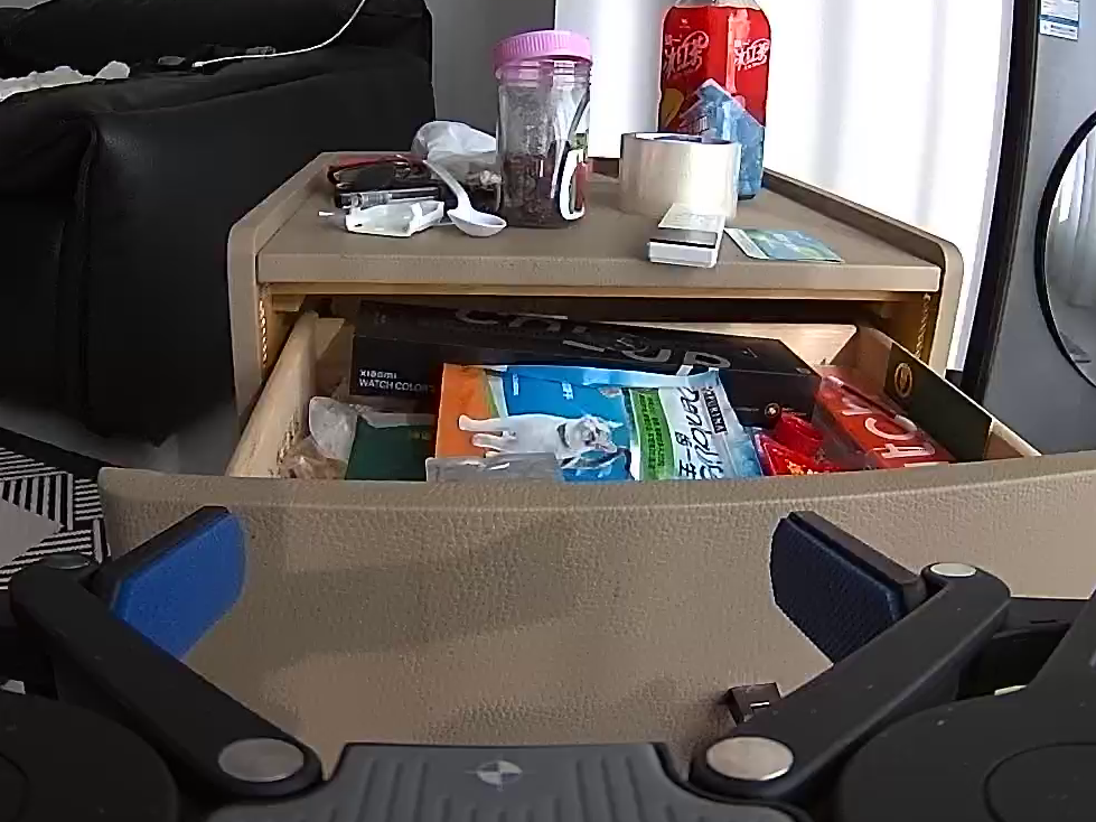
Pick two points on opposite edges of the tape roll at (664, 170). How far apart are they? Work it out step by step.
Actual size ≈ 8.6 cm
Opposite edges: (619, 176), (737, 176)
Apparent size = 737 - 619 = 118 px
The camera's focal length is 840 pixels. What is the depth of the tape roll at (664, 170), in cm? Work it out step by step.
Depth = focal length * actual size / apparent size = 840 * 8.6 / 118 = 61.2 cm
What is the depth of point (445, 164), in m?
0.611
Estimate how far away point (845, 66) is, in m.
1.132
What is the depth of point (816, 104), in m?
1.165
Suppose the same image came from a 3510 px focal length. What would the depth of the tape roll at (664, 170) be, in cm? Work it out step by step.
Depth = focal length * actual size / apparent size = 3510 * 8.6 / 118 = 255.8 cm
